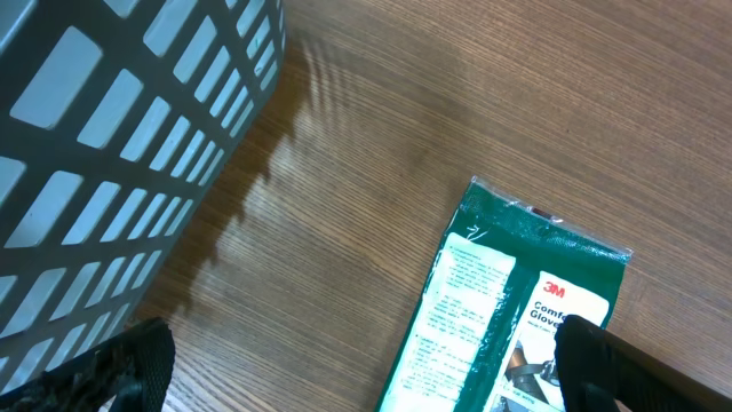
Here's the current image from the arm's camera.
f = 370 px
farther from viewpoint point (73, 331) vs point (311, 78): point (311, 78)
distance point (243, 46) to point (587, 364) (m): 0.188
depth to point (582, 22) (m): 0.309
